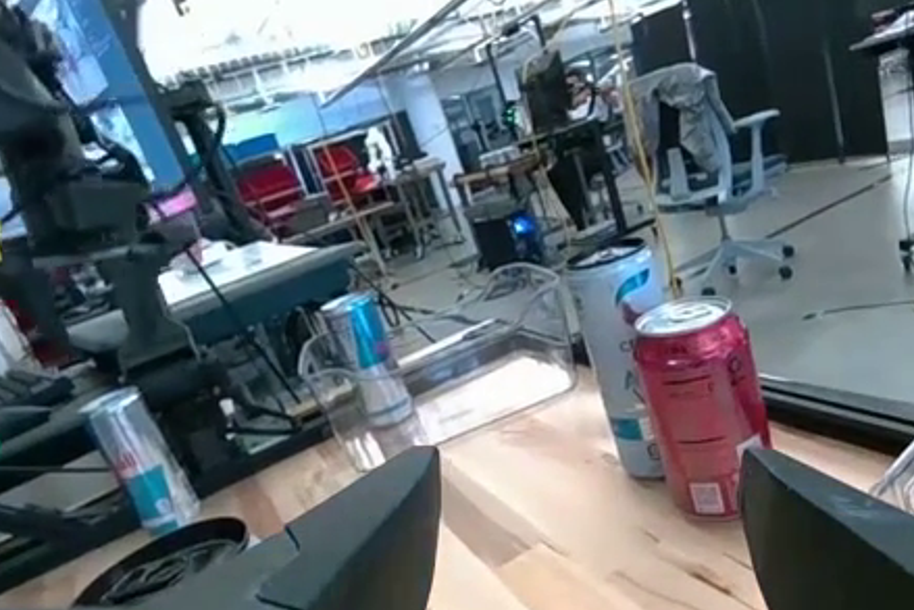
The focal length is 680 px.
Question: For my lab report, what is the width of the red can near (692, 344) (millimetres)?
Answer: Around 60 mm, I'd say.

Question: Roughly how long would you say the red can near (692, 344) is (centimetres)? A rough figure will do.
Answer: It's about 13 cm long.

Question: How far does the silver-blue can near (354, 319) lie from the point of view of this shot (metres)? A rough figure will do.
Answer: The silver-blue can near (354, 319) sits about 0.60 m away.

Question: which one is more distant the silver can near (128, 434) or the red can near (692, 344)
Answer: Probably the silver can.

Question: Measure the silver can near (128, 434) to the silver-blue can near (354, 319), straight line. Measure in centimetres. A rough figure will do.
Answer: I get 23 cm.

